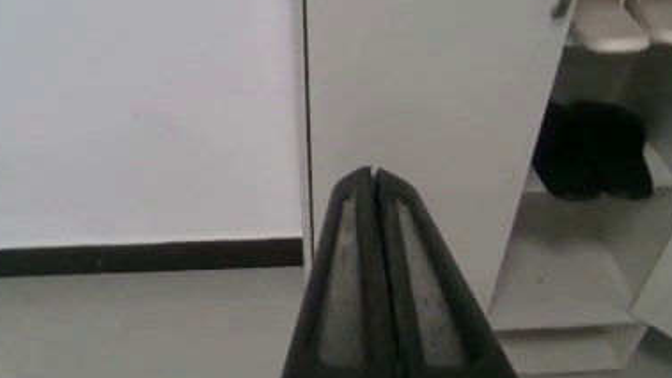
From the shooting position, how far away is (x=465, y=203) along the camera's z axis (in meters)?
0.59

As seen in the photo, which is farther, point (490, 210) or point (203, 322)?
point (203, 322)

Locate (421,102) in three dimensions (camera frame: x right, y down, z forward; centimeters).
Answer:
(7.2, -7.4, 50.8)

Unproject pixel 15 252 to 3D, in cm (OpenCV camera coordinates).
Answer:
(-51.5, 10.3, 91.6)

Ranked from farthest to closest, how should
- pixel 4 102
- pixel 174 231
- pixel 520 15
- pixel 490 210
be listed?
1. pixel 174 231
2. pixel 4 102
3. pixel 490 210
4. pixel 520 15

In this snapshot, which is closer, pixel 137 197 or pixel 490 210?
pixel 490 210

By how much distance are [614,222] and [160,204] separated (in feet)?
2.16

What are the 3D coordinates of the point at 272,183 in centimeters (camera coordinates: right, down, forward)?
(-9.7, -0.7, 87.1)

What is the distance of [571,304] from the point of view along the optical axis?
0.77 m

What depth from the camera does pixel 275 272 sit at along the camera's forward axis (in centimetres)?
96.9

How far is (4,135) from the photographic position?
784 millimetres

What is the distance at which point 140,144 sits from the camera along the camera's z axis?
2.659 ft

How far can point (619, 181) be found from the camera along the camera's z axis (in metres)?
0.66

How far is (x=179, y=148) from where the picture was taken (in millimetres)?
817

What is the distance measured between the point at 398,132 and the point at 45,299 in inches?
27.39

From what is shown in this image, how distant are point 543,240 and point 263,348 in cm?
44.3

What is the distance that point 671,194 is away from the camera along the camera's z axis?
2.236 feet

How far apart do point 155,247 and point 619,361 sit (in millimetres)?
716

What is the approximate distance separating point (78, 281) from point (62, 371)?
168mm

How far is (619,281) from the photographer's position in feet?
2.62

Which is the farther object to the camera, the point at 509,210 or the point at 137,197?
the point at 137,197

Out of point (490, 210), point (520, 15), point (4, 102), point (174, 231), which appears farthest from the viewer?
point (174, 231)

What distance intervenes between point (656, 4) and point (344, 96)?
326mm
